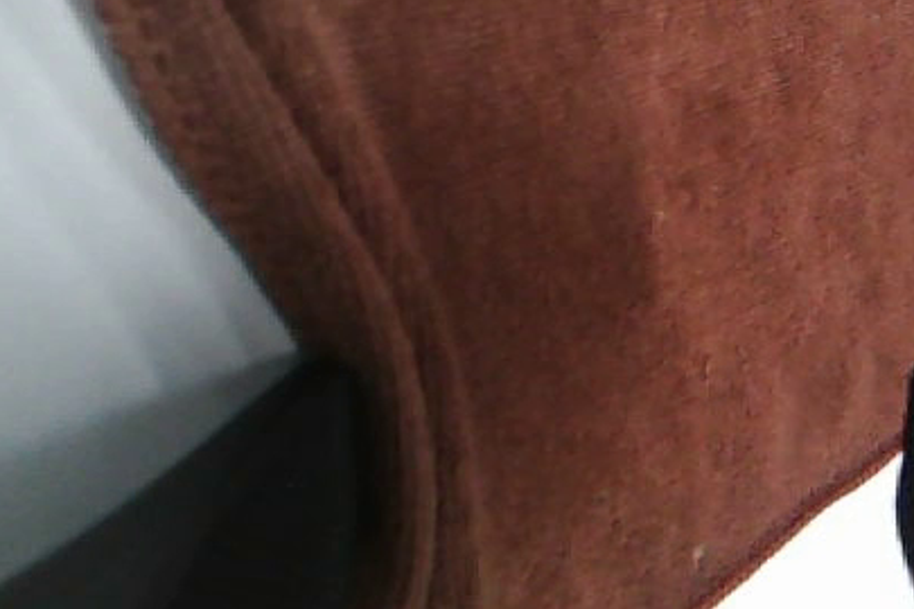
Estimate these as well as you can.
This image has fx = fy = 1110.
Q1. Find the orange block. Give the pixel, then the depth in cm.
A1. I can't find the orange block in this picture.

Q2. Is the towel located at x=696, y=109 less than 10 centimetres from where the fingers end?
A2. yes

